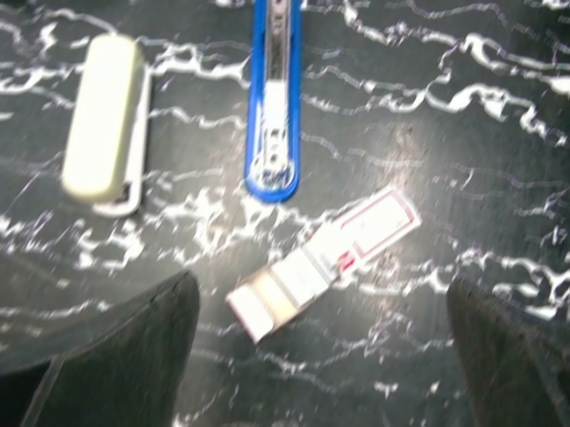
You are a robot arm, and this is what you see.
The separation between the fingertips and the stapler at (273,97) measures 0.164 m.
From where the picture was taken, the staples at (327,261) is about 0.277 m away.
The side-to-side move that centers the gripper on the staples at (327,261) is 0.002 m to the right.
